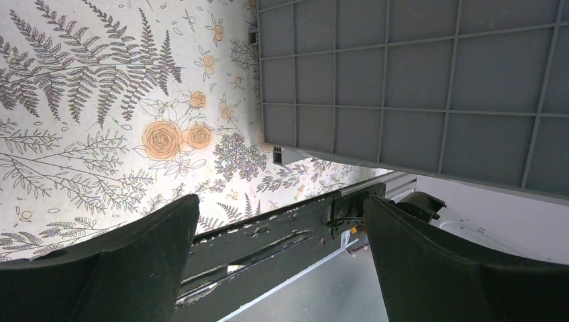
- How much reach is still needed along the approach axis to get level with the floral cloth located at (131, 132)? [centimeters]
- 11.3 cm
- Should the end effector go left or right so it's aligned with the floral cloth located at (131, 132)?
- left
